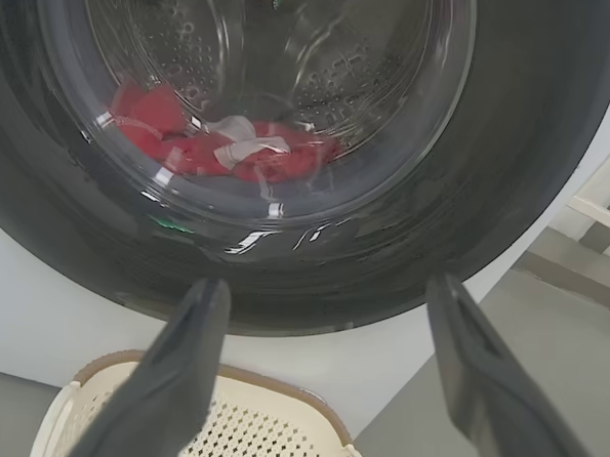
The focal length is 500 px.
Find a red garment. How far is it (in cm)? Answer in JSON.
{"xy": [246, 150], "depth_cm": 48.5}
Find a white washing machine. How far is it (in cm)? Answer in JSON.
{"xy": [241, 68], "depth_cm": 45.7}
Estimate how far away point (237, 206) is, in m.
0.453
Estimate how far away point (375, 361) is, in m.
0.559
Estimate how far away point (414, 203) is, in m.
0.402
